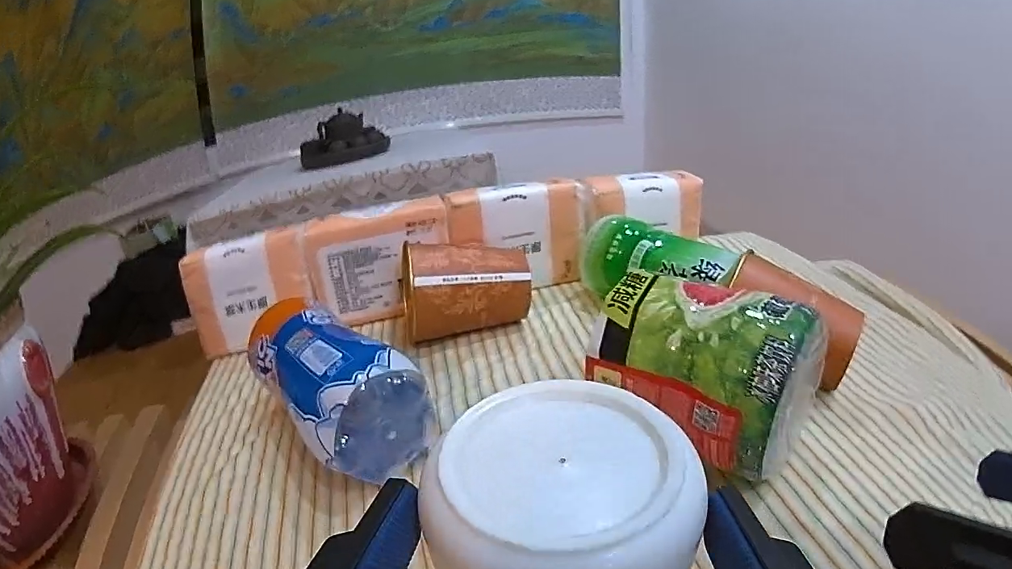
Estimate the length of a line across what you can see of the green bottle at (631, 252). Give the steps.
Physical span ≈ 9.8 cm
Endpoints: (581, 258), (712, 245)
Span in the image = √((712 − 581)² + (258 − 245)²) = 132 px
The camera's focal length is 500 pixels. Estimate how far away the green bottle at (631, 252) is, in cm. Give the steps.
Depth = focal length × physical span ÷ span in the image = 500 × 9.8 ÷ 132 = 37.1 cm
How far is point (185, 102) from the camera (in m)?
1.14
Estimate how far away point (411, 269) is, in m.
0.31
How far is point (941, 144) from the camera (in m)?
0.68
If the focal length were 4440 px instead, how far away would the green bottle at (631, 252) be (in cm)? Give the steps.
Depth = focal length × physical span ÷ span in the image = 4440 × 9.8 ÷ 132 = 329.6 cm
